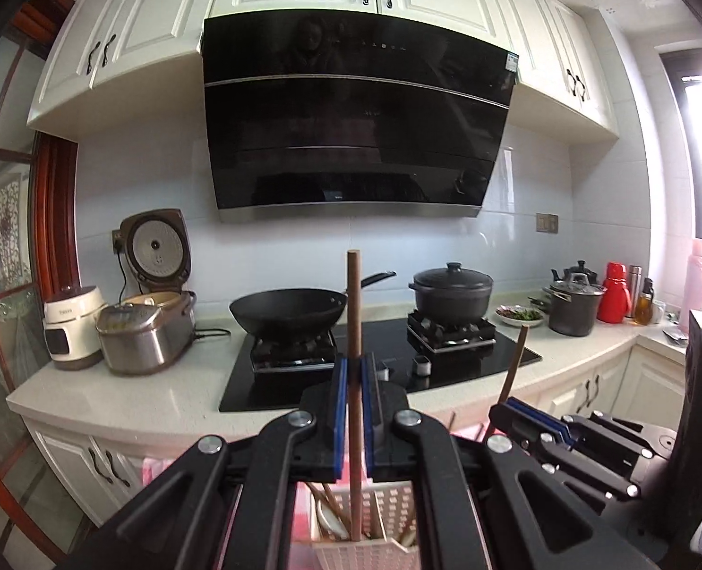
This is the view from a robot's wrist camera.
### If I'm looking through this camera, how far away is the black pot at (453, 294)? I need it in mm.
approximately 720mm

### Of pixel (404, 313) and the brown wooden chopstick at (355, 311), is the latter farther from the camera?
no

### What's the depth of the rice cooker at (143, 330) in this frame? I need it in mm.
approximately 588mm

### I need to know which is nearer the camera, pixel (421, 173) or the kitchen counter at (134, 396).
the kitchen counter at (134, 396)

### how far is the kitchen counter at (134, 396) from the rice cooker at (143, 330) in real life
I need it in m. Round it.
approximately 0.17m

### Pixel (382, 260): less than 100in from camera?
yes

